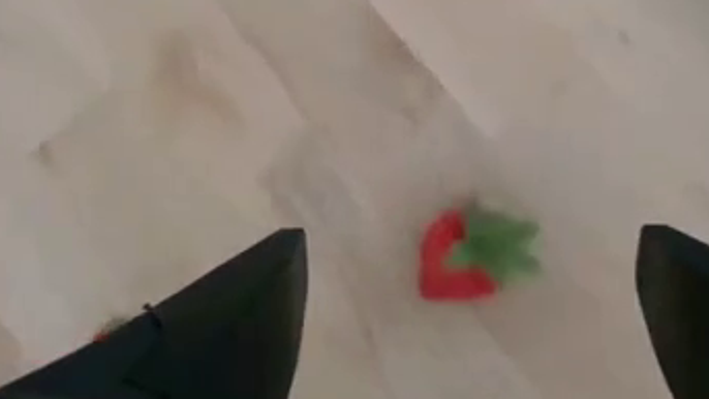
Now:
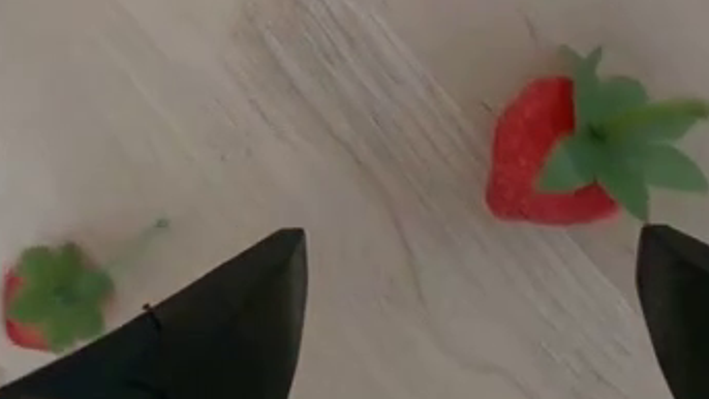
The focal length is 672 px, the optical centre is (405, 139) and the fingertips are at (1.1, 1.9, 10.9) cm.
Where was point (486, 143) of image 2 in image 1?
[415, 253]
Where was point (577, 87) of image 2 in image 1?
[467, 215]
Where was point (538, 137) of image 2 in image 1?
[444, 243]
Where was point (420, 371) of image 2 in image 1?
out of view
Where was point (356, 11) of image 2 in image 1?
[338, 172]
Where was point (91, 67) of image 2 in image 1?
[165, 203]
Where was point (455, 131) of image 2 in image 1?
[396, 245]
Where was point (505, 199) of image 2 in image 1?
[428, 285]
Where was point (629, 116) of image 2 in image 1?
[496, 231]
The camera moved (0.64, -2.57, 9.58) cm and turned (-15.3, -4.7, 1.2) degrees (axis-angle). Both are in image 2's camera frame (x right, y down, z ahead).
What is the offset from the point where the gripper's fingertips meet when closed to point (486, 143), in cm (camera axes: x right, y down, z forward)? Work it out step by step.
Match in image 1: (415, 253)
Lens distortion: small
Corrected for the turn = (415, 253) rotated by (15.3, 4.7, -1.2) degrees = (471, 71)
Parallax in y = 71 − 143 = -72 px
Pixels from centre = 71 − 139 = -68 px
Depth = (focal length × move down − pixels from centre × move ahead) ÷ parallax = (672 × (-2.57) − (-68) × 9.58) ÷ (-72) = (-1727.04 − (-651.44)) ÷ (-72) = -1075.6 ÷ (-72) = 14.9 cm
Right of the camera = (x − centre x) × depth ÷ focal length = (486 − 405) × 14.9 ÷ 672 = 1.8 cm
Down from the camera = (y − centre y) × depth ÷ focal length = (143 − 139) × 14.9 ÷ 672 = 0.1 cm
From the fingertips = (right, down, depth) − fingertips = (1.8, 0.1, 14.9) − (1.1, 1.9, 10.9) = (0.7, -1.8, 4.0) cm
Between the fingers? no
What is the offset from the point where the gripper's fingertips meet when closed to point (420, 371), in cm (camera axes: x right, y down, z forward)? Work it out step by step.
Match in image 1: out of view, so can't triangulate
Estimated depth ≈ 16.9 cm
Right of the camera = (x − centre x) × depth ÷ focal length = (420 − 405) × 16.9 ÷ 672 = 0.4 cm
Down from the camera = (y − centre y) × depth ÷ focal length = (371 − 139) × 16.9 ÷ 672 = 5.8 cm
From the fingertips = (right, down, depth) − fingertips = (0.4, 5.8, 16.9) − (1.1, 1.9, 10.9) = (-0.7, 3.9, 6.0) cm
Between the fingers? no
